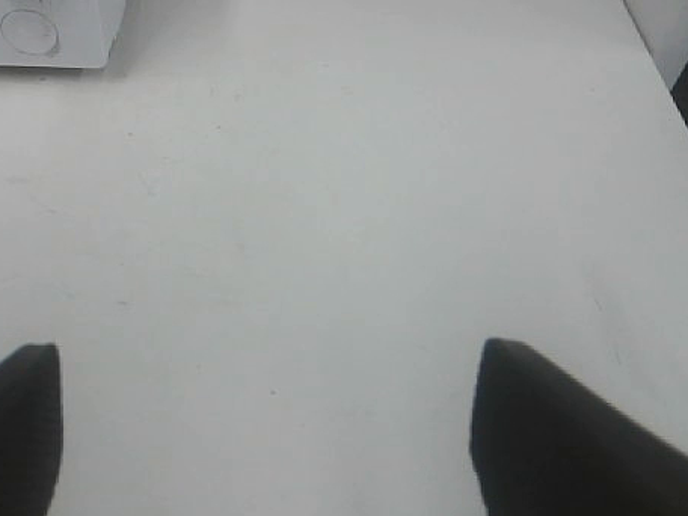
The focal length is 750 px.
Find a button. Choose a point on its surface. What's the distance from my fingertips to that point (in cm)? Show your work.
Where the fingertips would meet: at (268, 395), depth ≈ 12.0 cm
Button: at (29, 32), depth ≈ 49.3 cm
Forward = object depth - fingertip depth = 49.3 - 12.0 = 37.3 cm
Right of the fingertips ≈ -15.5 cm
Down from the fingertips ≈ -14.0 cm
Total distance = √(forward² + right² + down²) = √(37.3² + (-15.5)² + (-14.0)²) = 42.7 cm
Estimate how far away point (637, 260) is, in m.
0.443
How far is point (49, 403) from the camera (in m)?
0.111
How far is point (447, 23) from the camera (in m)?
0.589
